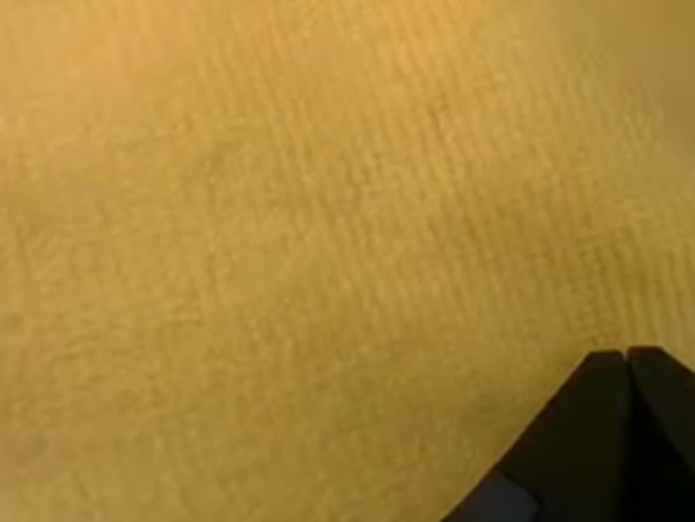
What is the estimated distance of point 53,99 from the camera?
11.7 cm

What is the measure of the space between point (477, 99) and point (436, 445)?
45mm

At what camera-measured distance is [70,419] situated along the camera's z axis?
0.350 feet

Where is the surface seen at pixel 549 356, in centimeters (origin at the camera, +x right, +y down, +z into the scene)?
(2.5, 1.2, 11.4)

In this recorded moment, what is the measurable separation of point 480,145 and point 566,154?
1.1 centimetres

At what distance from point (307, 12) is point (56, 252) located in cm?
4.4

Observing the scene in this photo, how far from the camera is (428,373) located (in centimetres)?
11.2

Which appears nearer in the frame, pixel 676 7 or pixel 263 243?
pixel 263 243

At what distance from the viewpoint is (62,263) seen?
0.111 m

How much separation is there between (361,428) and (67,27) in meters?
0.060

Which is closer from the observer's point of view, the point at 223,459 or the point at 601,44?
the point at 223,459

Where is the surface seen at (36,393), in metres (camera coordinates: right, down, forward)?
(-0.032, 0.014, 0.107)

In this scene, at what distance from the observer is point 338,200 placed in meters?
0.118

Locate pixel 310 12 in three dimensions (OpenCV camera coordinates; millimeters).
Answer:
(-5, -33, 126)

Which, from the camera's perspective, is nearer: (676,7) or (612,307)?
(612,307)

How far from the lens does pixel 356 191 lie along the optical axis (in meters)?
0.118

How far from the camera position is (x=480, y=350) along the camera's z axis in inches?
4.46

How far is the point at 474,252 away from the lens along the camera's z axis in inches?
4.57

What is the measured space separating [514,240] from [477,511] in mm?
55

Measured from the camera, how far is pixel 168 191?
11.6cm

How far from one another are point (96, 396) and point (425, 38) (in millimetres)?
60
